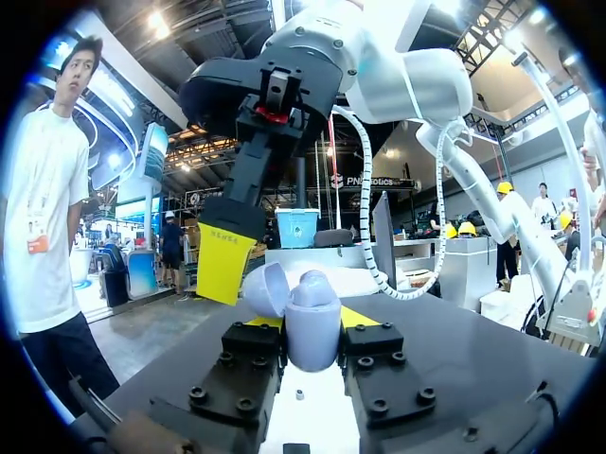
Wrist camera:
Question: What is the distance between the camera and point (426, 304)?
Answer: 0.47 m.

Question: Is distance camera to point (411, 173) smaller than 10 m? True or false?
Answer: true

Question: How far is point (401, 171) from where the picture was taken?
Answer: That's 5.44 m.

